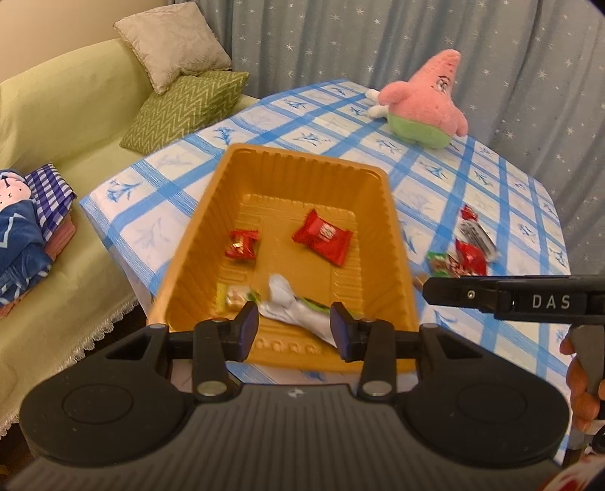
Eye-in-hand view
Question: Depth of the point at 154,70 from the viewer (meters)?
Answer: About 0.858 meters.

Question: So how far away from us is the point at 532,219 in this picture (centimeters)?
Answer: About 47.4 centimeters from the camera.

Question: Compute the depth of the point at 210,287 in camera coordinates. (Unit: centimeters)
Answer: Around 27.1 centimeters.

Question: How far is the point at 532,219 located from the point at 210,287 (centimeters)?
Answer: roughly 66.8 centimeters

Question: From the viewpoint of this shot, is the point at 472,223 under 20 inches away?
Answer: yes

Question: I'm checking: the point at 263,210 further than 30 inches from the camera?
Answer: no

